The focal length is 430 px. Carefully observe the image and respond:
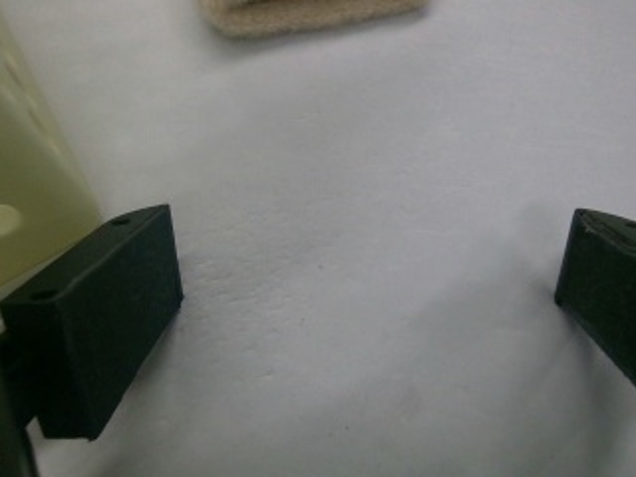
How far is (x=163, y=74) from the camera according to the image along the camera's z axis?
0.427 feet

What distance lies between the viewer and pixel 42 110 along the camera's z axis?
0.111 m

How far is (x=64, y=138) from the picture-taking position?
0.122 metres

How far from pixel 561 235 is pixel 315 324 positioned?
0.066 metres

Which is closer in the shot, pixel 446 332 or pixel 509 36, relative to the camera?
pixel 446 332

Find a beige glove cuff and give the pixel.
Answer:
[309,16]

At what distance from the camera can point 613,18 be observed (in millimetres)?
138

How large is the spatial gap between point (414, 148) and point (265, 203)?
4.3cm

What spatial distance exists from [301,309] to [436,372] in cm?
3.3

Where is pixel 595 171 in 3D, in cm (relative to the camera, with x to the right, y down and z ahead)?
(7.6, -1.8, 11.3)

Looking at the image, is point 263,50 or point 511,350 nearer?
point 511,350

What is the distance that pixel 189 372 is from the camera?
0.095 meters

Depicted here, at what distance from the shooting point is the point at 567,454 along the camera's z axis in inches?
3.34

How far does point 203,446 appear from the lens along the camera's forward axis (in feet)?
0.290

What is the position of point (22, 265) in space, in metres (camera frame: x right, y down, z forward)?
(-0.066, 0.006, 0.100)

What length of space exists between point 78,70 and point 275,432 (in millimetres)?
117

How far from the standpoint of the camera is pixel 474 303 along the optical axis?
0.099 meters
